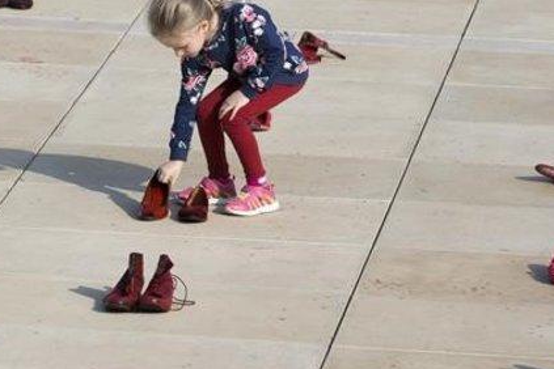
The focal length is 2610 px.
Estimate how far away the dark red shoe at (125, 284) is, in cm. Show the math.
Edges: (142, 253), (108, 312)
True size across the line of sight: about 36.8 cm
Apparent size = sqrt((142 - 108)^2 + (312 - 253)^2) = 68 px
Distance = focal length * true size / apparent size = 2610 * 36.8 / 68 = 1412.5 cm
